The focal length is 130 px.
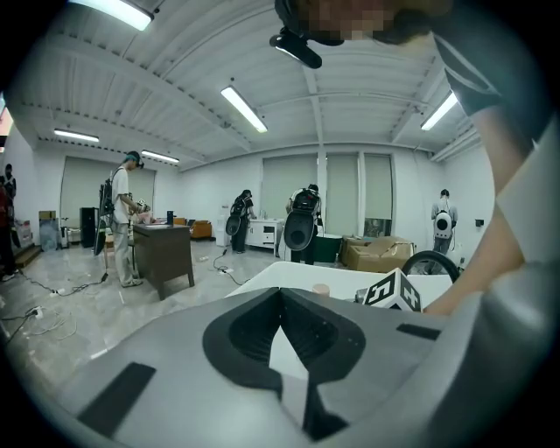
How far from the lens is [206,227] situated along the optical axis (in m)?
4.280

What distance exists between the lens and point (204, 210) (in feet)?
14.952

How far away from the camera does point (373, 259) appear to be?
1513mm

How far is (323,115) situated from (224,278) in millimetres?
3428

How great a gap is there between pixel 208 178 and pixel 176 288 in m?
4.148

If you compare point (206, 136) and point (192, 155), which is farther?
point (192, 155)

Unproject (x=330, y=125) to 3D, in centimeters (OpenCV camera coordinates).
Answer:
(115.7, -217.7, 243.3)

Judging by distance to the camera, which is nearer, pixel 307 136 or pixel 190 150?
pixel 307 136

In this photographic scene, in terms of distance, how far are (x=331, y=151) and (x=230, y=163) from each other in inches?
123.30

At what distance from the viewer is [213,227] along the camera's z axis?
175.27 inches

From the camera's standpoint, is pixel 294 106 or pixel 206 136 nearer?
pixel 294 106

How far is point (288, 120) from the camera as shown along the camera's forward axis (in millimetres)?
2402

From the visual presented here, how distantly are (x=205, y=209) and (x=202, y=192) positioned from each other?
68.8 cm

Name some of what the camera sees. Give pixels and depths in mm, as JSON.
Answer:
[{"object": "dark desk", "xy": [164, 255], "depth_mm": 1105}]

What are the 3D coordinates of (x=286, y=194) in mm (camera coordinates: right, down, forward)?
(235, -802, 3597)

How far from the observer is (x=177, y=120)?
6.611 feet

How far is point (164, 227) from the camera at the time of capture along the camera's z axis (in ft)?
3.977

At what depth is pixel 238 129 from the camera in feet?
8.881
